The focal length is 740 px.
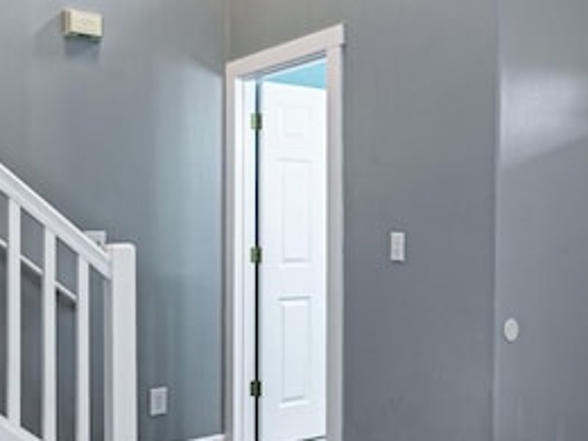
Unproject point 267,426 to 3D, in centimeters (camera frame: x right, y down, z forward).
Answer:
(-14, 109, 390)

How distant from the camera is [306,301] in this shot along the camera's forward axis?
4.08m

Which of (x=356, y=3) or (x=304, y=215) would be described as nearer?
(x=356, y=3)

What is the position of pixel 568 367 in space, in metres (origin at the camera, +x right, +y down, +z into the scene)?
(1.05, 0.57, 2.82)

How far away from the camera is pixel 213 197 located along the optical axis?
3846 millimetres

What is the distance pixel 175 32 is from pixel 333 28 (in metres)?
0.90

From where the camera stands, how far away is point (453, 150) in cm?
275

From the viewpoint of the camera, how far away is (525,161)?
8.76ft

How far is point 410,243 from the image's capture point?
292 cm

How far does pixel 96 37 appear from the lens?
3.47 metres

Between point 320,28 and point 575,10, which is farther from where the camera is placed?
point 320,28

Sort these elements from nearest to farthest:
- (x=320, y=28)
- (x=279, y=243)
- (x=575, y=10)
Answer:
(x=575, y=10), (x=320, y=28), (x=279, y=243)

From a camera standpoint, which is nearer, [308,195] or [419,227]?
[419,227]

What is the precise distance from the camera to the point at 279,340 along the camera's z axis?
13.0 ft

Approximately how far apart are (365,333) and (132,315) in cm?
110

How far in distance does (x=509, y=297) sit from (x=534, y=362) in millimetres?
289

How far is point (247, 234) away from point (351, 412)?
3.68 feet

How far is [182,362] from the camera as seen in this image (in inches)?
146

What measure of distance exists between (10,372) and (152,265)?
4.88 ft

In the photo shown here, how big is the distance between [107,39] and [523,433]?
250cm

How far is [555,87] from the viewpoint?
2.78 metres

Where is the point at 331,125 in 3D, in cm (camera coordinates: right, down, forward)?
(17, -41, 328)

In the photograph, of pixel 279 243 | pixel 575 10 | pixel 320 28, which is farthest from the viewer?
pixel 279 243
